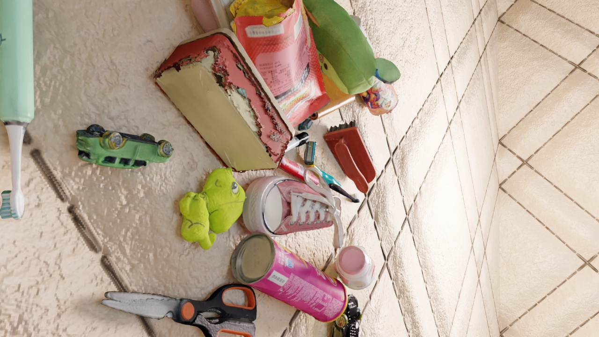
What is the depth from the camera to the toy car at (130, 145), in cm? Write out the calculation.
Edges: (76, 140), (170, 157)
Actual size across the view ≈ 9.3 cm
Size in pixels = sqrt((170 - 76)^2 + (157 - 140)^2) = 96 px
Focal length ≈ 430 px
Distance from the camera = focal length * actual size / size in pixels = 430 * 9.3 / 96 = 41.7 cm
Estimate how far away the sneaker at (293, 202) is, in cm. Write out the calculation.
Edges: (243, 208), (340, 208)
Actual size across the view ≈ 14.6 cm
Size in pixels = 340 - 243 = 97 px
Distance from the camera = focal length * actual size / size in pixels = 430 * 14.6 / 97 = 64.7 cm
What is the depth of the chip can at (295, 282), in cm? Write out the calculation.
Edges: (234, 249), (346, 304)
Actual size across the view ≈ 18.1 cm
Size in pixels = sqrt((346 - 234)^2 + (304 - 249)^2) = 125 px
Distance from the camera = focal length * actual size / size in pixels = 430 * 18.1 / 125 = 62.3 cm
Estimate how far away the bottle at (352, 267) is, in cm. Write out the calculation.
Edges: (354, 245), (354, 289)
Actual size across the view ≈ 7.2 cm
Size in pixels = 289 - 245 = 44 px
Distance from the camera = focal length * actual size / size in pixels = 430 * 7.2 / 44 = 70.4 cm
